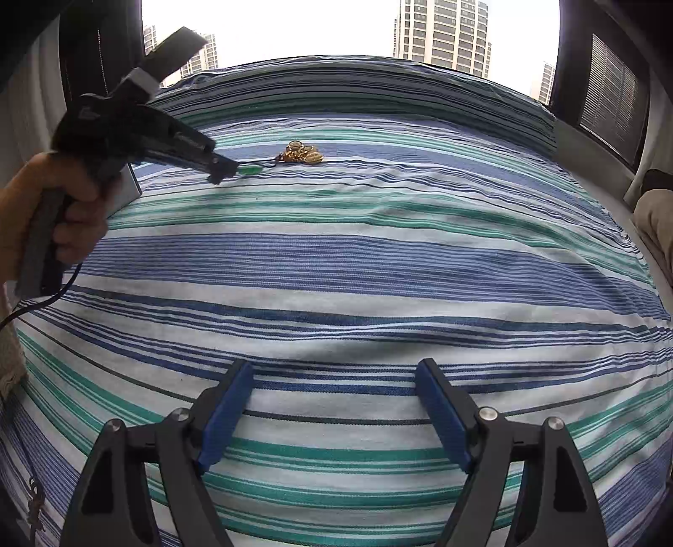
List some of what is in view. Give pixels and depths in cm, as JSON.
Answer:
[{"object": "striped bedsheet", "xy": [378, 260], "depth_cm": 16.2}]

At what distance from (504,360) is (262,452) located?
131 mm

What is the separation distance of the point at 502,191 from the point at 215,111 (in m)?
0.567

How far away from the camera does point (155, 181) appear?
254 millimetres

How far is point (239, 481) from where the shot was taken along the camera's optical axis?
0.269ft

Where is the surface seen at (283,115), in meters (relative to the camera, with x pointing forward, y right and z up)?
(0.409, -0.101, 0.344)

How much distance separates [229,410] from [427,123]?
0.517 meters

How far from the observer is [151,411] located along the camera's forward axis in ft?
0.324

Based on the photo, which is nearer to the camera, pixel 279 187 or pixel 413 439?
pixel 413 439

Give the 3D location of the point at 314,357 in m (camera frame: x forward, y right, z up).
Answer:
(0.121, -0.010, -0.031)

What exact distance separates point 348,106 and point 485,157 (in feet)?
0.928

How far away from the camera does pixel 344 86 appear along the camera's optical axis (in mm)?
386

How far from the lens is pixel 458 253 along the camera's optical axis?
0.168 metres

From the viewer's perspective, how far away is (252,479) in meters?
0.083

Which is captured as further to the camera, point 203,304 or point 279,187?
point 279,187

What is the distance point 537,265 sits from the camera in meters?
0.162

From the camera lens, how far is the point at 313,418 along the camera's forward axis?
104 mm
